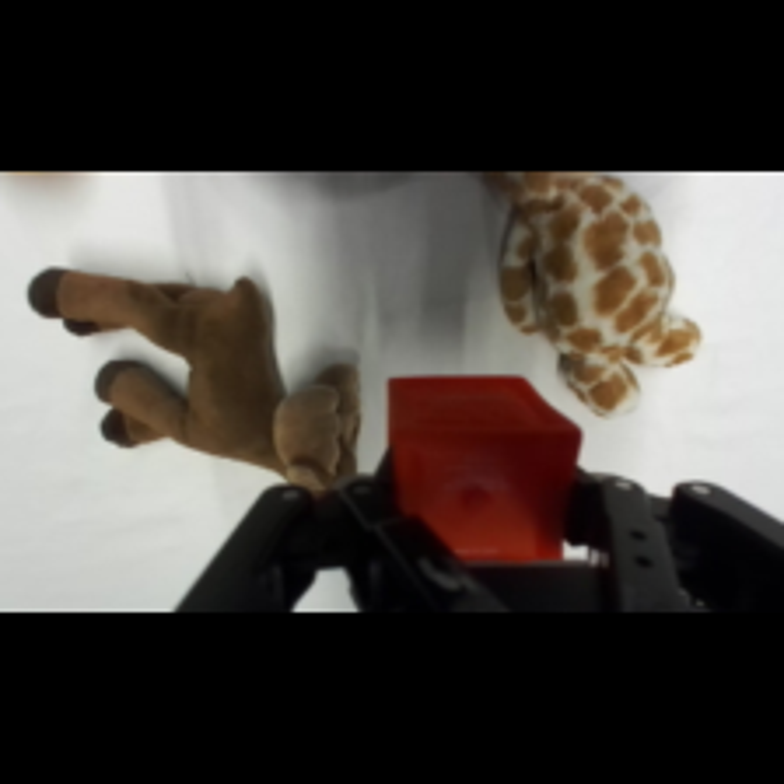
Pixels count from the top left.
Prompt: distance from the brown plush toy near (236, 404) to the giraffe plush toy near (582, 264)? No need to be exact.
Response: roughly 22 centimeters

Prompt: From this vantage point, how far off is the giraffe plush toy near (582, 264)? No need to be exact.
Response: roughly 24 centimeters

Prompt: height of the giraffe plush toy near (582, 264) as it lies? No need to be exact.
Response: roughly 6 centimeters

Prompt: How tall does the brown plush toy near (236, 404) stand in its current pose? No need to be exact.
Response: roughly 7 centimeters

